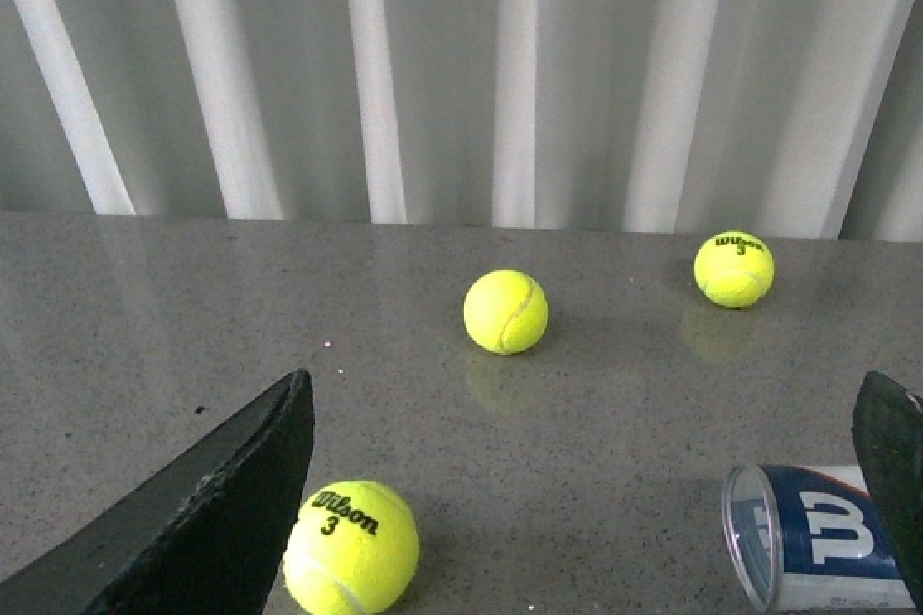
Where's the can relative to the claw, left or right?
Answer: Right.
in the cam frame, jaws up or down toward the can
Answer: Down.
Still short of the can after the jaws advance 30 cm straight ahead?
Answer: No.
